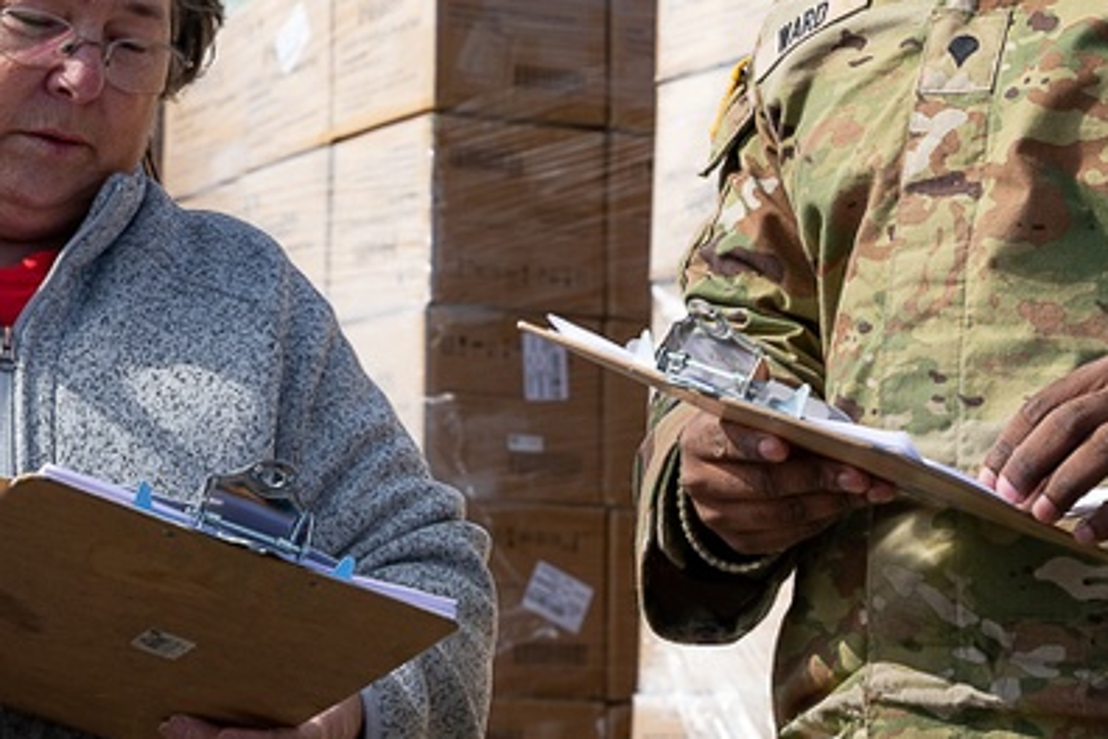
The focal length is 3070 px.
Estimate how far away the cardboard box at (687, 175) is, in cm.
481.2
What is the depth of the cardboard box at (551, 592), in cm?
549.6
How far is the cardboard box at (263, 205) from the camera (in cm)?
582.4
